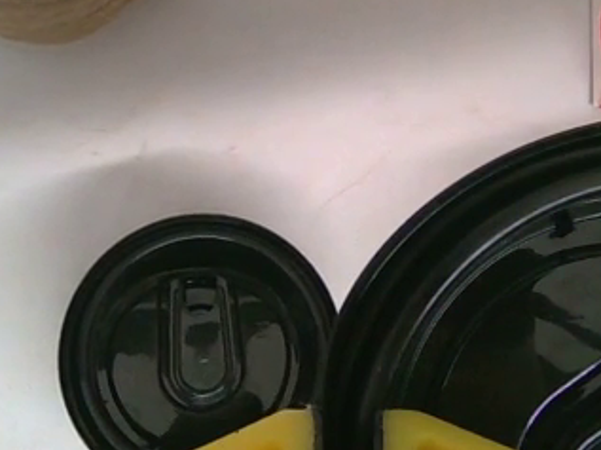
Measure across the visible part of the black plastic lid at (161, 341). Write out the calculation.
Actual size ≈ 8.6 cm
Edge pixels: (61, 382), (319, 278)
Size in the image = sqrt((319 - 61)^2 + (382 - 278)^2) = 278 px
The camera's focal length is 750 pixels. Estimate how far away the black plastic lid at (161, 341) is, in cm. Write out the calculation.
Distance = focal length * actual size / size in the image = 750 * 8.6 / 278 = 23.2 cm
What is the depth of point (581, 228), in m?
0.100
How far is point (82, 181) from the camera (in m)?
0.294
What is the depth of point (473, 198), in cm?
9.1
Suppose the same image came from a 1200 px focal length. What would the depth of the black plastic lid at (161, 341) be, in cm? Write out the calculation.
Distance = focal length * actual size / size in the image = 1200 * 8.6 / 278 = 37.1 cm
